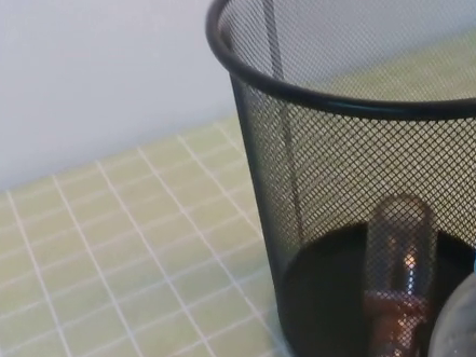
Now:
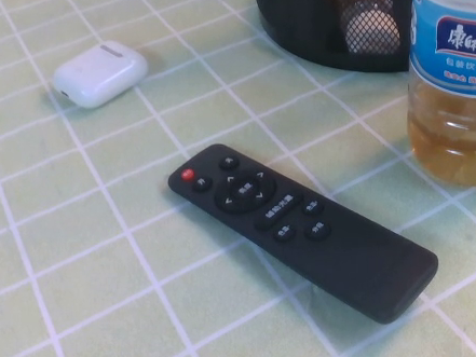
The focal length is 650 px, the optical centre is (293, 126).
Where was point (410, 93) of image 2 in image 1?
out of view
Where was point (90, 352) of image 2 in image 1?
out of view
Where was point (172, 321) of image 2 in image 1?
out of view
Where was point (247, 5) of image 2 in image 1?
[268, 306]
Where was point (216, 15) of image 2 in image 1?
[240, 316]
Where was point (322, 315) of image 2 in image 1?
out of view
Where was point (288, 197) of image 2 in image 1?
out of view
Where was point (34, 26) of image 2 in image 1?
[72, 320]
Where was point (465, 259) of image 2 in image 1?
out of view
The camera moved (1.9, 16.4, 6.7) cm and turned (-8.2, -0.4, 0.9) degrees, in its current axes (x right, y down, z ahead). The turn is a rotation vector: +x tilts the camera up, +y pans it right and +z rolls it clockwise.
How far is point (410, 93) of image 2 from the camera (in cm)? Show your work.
In image 1: out of view, so can't triangulate
Depth: about 32.7 cm
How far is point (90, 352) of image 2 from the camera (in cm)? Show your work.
In image 1: out of view, so can't triangulate
Depth: about 28.4 cm
